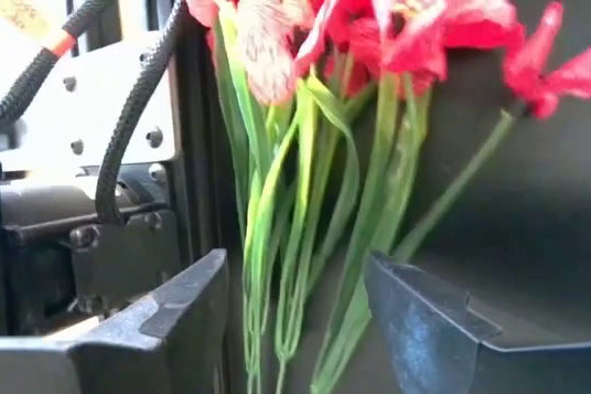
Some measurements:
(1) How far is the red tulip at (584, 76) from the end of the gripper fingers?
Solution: 8.8 cm
